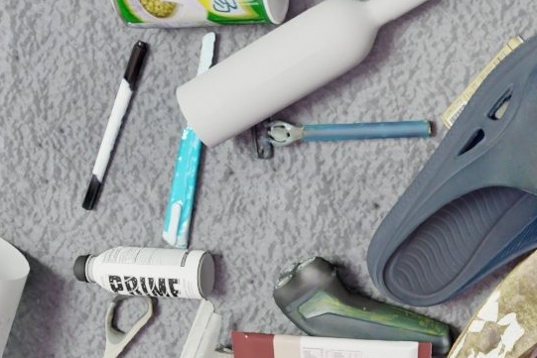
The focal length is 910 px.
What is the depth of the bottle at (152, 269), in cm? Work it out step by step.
Edges: (73, 267), (215, 276)
Actual size parallel to the image plane ≈ 12.0 cm
Size in pixels = √((215 − 73)² + (276 − 267)²) = 142 px
Distance = focal length × actual size ÷ size in pixels = 910 × 12.0 ÷ 142 = 76.9 cm
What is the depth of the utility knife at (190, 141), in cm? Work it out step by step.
Edges: (206, 34), (174, 247)
Actual size parallel to the image plane ≈ 17.4 cm
Size in pixels = √((206 − 174)² + (247 − 34)²) = 215 px
Distance = focal length × actual size ÷ size in pixels = 910 × 17.4 ÷ 215 = 73.6 cm
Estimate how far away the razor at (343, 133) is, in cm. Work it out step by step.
Edges: (254, 142), (429, 120)
Actual size parallel to the image plane ≈ 13.7 cm
Size in pixels = √((429 − 254)² + (142 − 120)²) = 176 px
Distance = focal length × actual size ÷ size in pixels = 910 × 13.7 ÷ 176 = 70.8 cm
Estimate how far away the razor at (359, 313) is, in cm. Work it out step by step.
Edges: (284, 269), (443, 354)
Actual size parallel to the image plane ≈ 14.5 cm
Size in pixels = √((443 − 284)² + (354 − 269)²) = 180 px
Distance = focal length × actual size ÷ size in pixels = 910 × 14.5 ÷ 180 = 73.3 cm
